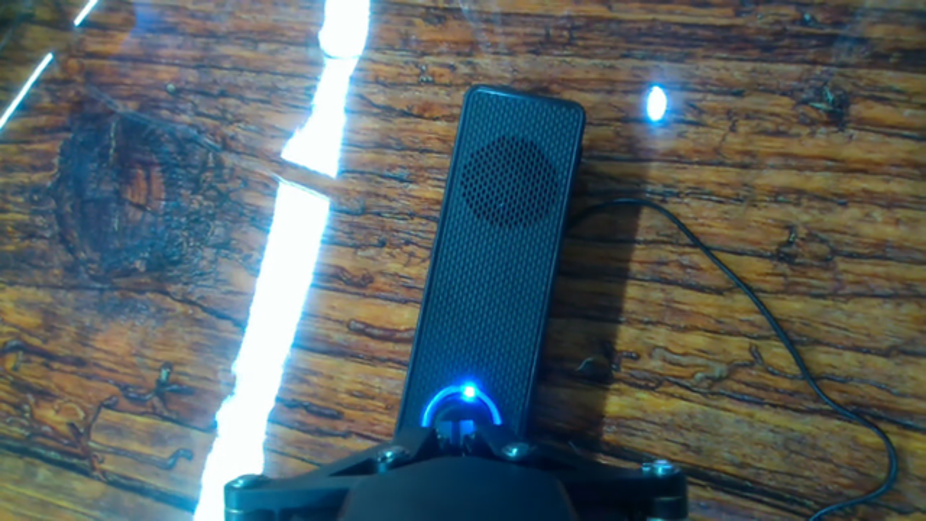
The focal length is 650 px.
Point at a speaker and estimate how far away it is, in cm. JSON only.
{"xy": [481, 332], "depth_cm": 29.7}
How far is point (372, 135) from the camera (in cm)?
38.3
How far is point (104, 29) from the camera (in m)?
0.425
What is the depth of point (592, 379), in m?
0.343
